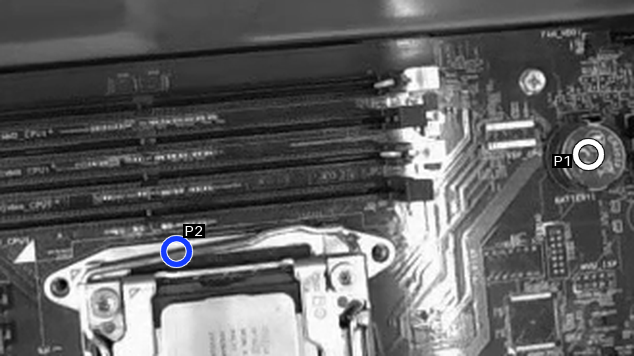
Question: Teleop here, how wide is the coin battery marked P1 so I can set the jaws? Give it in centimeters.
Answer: 2.4

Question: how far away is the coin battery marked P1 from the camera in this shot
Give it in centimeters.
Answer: 22.6

